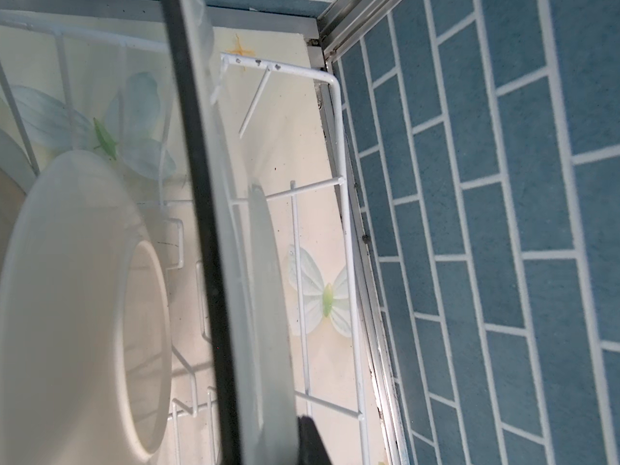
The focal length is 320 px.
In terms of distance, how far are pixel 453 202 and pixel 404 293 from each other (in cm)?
12.0

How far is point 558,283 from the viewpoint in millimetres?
277

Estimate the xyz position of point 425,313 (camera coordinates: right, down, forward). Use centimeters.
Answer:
(12.7, 8.6, 38.4)

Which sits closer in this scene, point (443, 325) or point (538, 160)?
point (538, 160)

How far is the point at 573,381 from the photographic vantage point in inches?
10.94

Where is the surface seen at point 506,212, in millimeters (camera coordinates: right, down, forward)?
(163, -15, 300)

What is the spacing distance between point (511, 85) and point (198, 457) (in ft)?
1.230

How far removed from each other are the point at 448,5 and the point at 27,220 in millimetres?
351

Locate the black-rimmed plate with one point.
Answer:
(214, 256)

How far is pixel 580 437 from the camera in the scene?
28.0 cm

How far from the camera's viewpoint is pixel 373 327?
1.402 ft

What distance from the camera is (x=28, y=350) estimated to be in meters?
0.079

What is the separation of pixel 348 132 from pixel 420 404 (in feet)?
1.086

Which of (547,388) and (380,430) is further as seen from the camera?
(380,430)

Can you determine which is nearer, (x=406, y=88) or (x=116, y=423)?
(x=116, y=423)

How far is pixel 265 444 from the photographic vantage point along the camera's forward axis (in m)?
0.059

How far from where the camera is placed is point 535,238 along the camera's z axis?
0.285 meters

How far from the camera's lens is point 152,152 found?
9.97 inches
